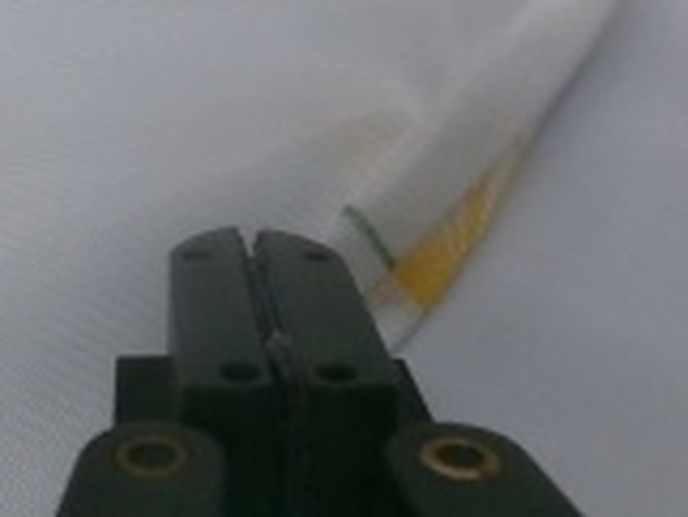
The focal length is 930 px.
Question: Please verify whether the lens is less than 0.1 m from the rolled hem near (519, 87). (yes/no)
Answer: no

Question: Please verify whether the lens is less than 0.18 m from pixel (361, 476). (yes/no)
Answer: yes

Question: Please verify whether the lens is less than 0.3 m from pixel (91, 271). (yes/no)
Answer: yes

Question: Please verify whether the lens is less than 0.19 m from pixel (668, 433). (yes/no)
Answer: yes

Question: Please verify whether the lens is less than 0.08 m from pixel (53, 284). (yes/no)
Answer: no

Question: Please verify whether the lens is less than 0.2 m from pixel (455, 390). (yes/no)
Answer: yes

